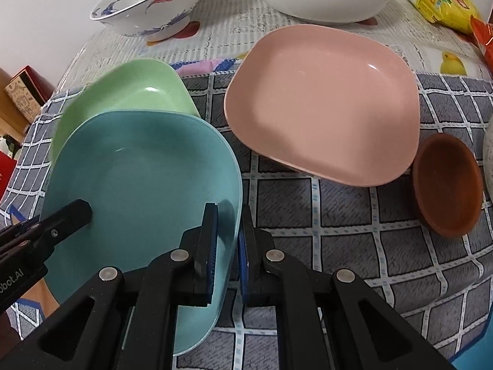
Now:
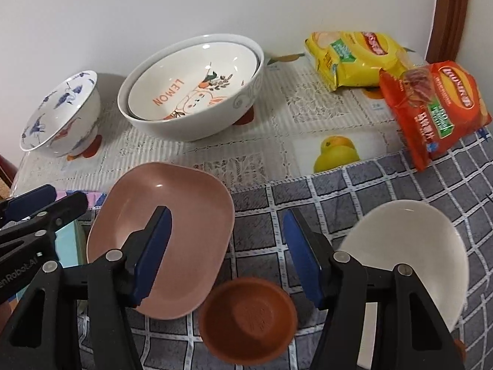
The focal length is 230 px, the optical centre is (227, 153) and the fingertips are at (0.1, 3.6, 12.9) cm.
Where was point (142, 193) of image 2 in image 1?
[293, 55]
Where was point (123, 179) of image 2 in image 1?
[266, 39]
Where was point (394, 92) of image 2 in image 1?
[484, 33]
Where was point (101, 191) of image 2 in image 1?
[221, 59]
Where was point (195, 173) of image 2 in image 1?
[359, 39]
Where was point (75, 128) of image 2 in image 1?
out of view
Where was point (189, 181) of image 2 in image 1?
[353, 46]
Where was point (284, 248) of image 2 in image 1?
[441, 126]
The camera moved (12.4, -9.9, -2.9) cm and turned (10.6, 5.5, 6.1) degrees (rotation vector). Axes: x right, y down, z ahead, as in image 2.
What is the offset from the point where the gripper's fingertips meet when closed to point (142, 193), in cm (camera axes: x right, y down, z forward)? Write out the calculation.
Same point in image 1: (293, 55)
Lens distortion: too large to triangulate
Estimated depth ≈ 23.8 cm
Right of the camera ≈ -9.3 cm
Down from the camera ≈ 4.5 cm
From the fingertips = (right, down, depth) − fingertips = (-9.3, 4.5, 23.8) − (0.1, 3.6, 12.9) = (-9.4, 0.9, 10.9) cm
Would the fingertips close on that exact spot? no
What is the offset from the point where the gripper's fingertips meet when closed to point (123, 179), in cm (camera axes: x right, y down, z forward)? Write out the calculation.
Same point in image 1: (266, 39)
Lens distortion: too large to triangulate
Estimated depth ≈ 23.2 cm
Right of the camera ≈ -11.4 cm
Down from the camera ≈ 2.9 cm
From the fingertips = (right, down, depth) − fingertips = (-11.4, 2.9, 23.2) − (0.1, 3.6, 12.9) = (-11.5, -0.7, 10.3) cm
Would the fingertips close on that exact spot? no
